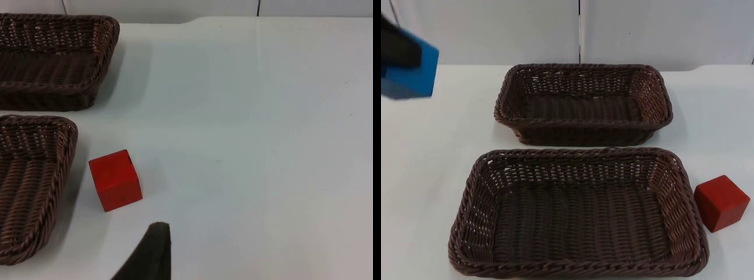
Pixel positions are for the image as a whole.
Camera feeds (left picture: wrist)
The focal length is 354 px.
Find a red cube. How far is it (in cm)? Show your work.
Position in the image: (115, 180)
Edge pixels: (107, 155), (124, 205)
Apparent size = sqrt((124 - 107)^2 + (205 - 155)^2) = 53 px
Actual size ≈ 6.6 cm
Depth = focal length * actual size / apparent size = 354 * 6.6 / 53 = 44.1 cm
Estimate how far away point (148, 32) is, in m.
0.695
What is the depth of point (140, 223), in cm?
42.8
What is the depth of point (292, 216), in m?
0.426
